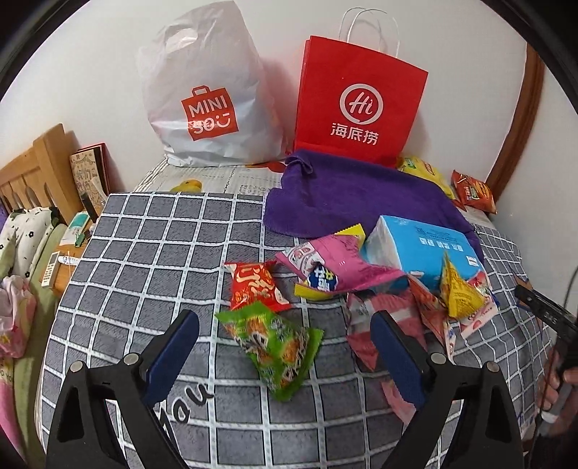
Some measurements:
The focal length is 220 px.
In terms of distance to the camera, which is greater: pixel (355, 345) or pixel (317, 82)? pixel (317, 82)
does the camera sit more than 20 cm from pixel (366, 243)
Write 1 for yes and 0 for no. 1
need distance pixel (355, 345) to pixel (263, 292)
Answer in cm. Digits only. 9.5
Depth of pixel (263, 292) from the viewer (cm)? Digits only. 19.9
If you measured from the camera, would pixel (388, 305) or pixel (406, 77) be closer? pixel (388, 305)
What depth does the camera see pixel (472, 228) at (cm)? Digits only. 29.8
